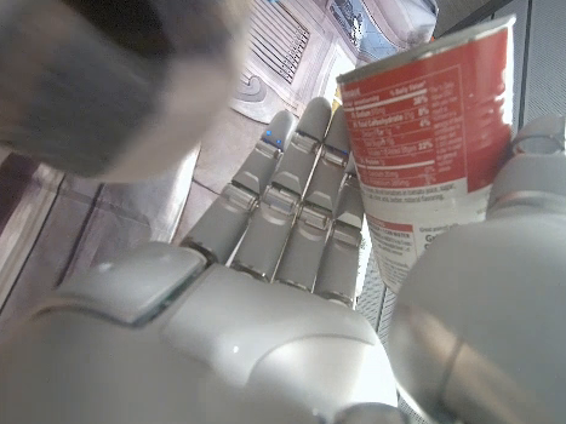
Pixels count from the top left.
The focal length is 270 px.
Q: How far are the point at x=475, y=87 and the point at x=387, y=30 from each other?
[a] 449.0cm
[b] 94.4cm
[c] 205.9cm
[d] 979.3cm
A: b
Q: Compute the norm of the vector from the point at x=19, y=222 to the point at x=135, y=206.
[a] 14.2cm
[b] 21.8cm
[c] 9.3cm
[d] 6.1cm
A: a
Q: What's the distance to the point at x=19, y=222 from the camera position?
[a] 42.3cm
[b] 61.6cm
[c] 89.7cm
[d] 130.6cm
A: a
Q: Which one is farther, camera-wise: the point at x=387, y=30 or the point at x=287, y=193?
[a] the point at x=387, y=30
[b] the point at x=287, y=193
A: a
Q: In this image, is the point at x=135, y=206 over 100cm away from the camera?
[a] Yes
[b] No
A: b
Q: Which lies at a shorter distance from the camera: the point at x=475, y=87 or the point at x=332, y=196?
[a] the point at x=332, y=196
[b] the point at x=475, y=87
A: b
Q: distance from camera to the point at x=369, y=21?
[a] 121.5cm
[b] 79.3cm
A: b
Q: Distance, the point at x=369, y=21 to the point at x=332, y=196?
[a] 123.1cm
[b] 87.6cm
A: b
